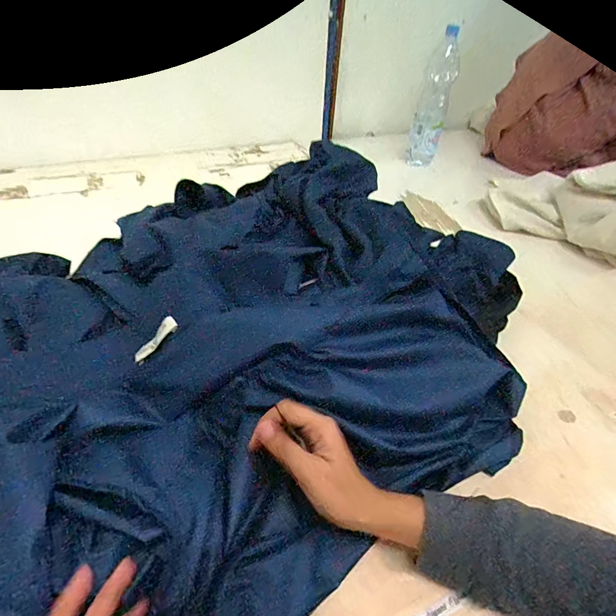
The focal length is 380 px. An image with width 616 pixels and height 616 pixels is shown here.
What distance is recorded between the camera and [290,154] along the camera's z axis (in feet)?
3.61

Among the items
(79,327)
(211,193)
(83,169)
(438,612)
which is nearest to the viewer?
(438,612)

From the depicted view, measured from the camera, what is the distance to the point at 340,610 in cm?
30.6

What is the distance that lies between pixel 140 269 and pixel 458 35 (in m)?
0.96

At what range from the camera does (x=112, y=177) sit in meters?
0.93

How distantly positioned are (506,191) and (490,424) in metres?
0.81

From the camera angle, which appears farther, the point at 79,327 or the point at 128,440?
the point at 79,327

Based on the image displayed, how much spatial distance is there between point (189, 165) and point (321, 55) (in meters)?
0.51

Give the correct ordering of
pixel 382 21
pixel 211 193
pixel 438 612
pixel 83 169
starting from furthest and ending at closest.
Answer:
pixel 382 21 → pixel 83 169 → pixel 211 193 → pixel 438 612

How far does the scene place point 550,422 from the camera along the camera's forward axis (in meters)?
0.46

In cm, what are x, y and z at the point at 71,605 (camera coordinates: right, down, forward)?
(-14.1, 17.8, 22.6)

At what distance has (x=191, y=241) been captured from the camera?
21.58 inches

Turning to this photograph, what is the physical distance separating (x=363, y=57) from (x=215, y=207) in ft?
2.98

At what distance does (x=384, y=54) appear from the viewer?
113.1cm

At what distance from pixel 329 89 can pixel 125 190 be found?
700mm

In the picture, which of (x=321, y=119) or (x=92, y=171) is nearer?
(x=92, y=171)

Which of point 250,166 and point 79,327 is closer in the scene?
point 79,327

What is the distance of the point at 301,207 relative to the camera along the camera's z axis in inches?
22.65

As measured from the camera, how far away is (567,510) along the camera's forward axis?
0.39 metres

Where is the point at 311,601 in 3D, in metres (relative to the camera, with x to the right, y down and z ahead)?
(0.003, 0.235, 0.302)

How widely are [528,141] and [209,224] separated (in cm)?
99.7

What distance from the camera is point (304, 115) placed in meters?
1.19

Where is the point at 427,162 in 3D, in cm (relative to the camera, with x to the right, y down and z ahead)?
(35.2, -42.7, 111.1)
